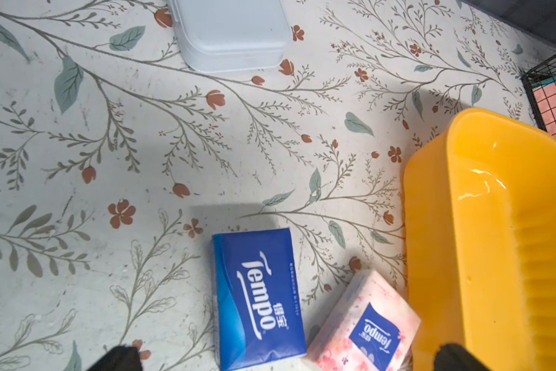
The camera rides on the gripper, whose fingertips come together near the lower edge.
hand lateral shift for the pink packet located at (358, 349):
right 49 mm
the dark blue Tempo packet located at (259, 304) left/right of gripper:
left
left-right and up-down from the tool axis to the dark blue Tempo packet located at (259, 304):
left 14 mm, then down 58 mm
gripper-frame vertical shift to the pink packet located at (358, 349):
down 92 mm
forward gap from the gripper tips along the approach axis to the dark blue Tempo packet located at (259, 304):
75 mm
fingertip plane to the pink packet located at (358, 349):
73 mm
